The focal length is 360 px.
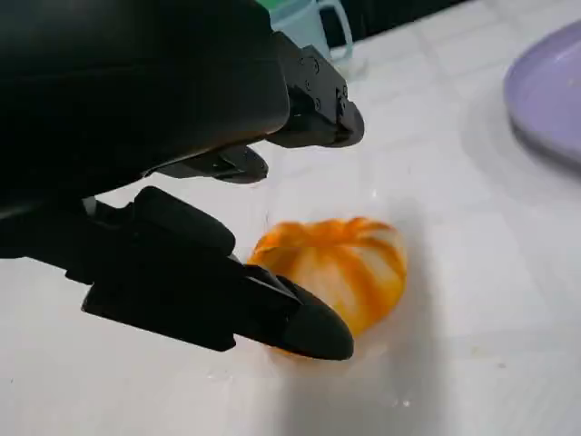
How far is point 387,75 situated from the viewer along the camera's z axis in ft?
1.35

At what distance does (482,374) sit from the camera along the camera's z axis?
17.1 cm

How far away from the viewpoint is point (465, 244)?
22.4 cm

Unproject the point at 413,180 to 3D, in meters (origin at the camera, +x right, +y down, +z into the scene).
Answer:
(0.092, -0.031, 0.279)

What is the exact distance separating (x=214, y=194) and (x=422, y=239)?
224mm

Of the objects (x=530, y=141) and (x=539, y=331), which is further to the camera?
(x=530, y=141)

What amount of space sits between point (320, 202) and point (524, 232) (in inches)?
5.90

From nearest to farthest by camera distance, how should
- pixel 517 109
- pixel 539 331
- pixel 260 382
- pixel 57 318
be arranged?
pixel 539 331, pixel 260 382, pixel 517 109, pixel 57 318

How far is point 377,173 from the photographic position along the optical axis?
30.1 cm

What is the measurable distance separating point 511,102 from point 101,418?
1.206 feet

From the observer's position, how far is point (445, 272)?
0.22 metres

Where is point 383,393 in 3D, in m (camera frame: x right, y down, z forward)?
(0.046, 0.091, 0.184)

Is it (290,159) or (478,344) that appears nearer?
(478,344)

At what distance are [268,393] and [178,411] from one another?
0.06 metres

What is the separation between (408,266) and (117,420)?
0.22m

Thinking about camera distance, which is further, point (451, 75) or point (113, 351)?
point (451, 75)

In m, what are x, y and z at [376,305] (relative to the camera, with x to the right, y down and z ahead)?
(0.041, 0.044, 0.182)

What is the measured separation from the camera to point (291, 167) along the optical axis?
1.170ft

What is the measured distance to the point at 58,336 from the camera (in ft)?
1.06

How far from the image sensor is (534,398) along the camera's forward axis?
0.16m

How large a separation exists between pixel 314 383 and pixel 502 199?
0.552ft

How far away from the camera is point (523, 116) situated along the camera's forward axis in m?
0.25

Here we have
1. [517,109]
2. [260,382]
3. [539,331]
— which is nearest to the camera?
[539,331]
